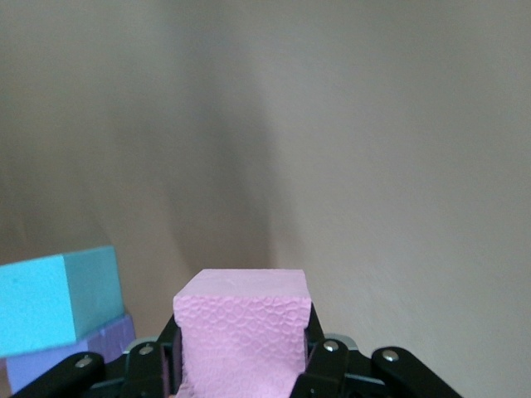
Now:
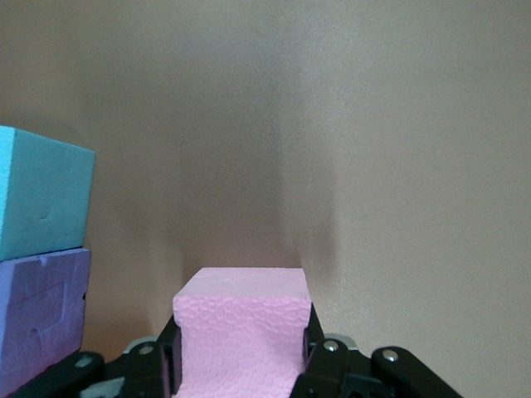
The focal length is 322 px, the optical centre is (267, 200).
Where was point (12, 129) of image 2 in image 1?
[62, 257]
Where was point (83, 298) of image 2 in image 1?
hidden
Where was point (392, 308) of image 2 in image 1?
[352, 296]
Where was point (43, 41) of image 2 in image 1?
[57, 179]
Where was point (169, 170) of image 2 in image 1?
[168, 243]
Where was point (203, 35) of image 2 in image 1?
[163, 141]
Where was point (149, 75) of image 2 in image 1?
[135, 181]
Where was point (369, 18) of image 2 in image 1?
[275, 93]
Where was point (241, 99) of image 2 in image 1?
[203, 179]
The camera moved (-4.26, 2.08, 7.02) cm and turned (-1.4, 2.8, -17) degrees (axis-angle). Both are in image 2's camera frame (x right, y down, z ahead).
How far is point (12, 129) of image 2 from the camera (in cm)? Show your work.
Match in image 1: (62, 257)
Lens distortion: small
Without the rotation = (62, 257) rotated by (1.4, -2.8, 17) degrees = (33, 184)
Disparity in y = 184 − 129 = 55 px
Pixels from centre = 184 − 200 = -16 px
Depth = (focal length × move down − pixels from centre × move ahead) ÷ disparity = (322 × 2.08 − (-16) × 7.02) ÷ 55 = (669.76 − (-112.32)) ÷ 55 = 782.08 ÷ 55 = 14.2 cm
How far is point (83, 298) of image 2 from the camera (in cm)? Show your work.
Match in image 1: hidden, so can't triangulate
Estimated depth ≈ 19.4 cm
